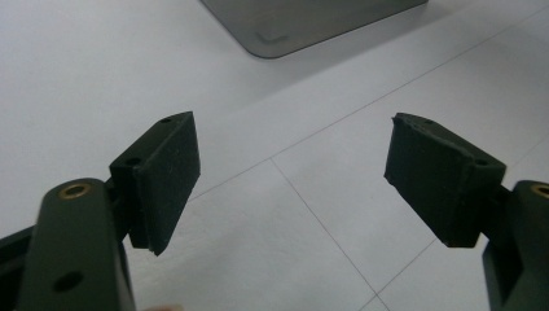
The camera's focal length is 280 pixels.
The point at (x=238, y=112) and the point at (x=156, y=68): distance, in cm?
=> About 7.4 cm
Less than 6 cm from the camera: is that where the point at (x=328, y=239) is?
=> No
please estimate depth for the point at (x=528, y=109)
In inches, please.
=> About 8.8 in
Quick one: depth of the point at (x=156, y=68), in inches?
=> About 8.1 in
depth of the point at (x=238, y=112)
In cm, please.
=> About 19.2 cm
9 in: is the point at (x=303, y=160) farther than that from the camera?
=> No
